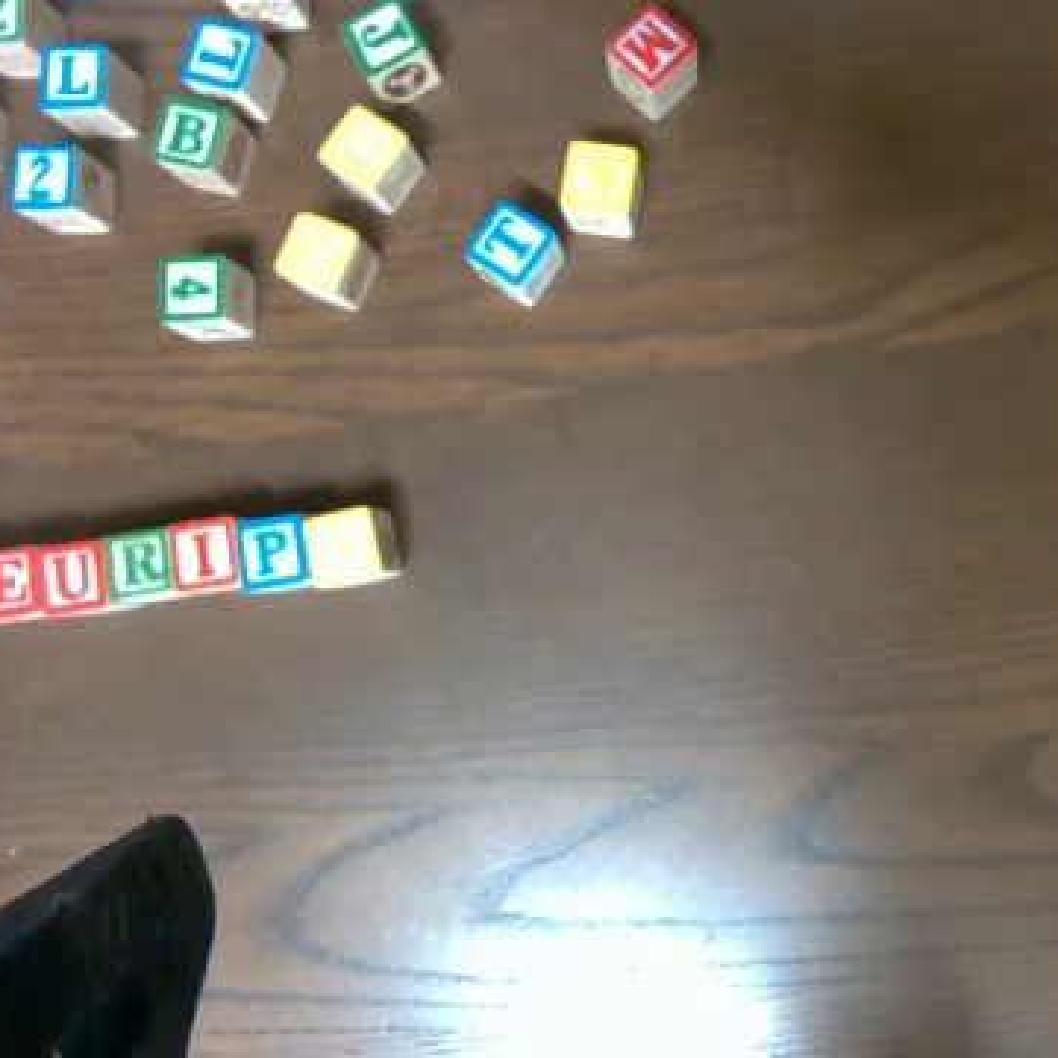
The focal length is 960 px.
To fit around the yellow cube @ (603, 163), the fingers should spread 3.3 cm.
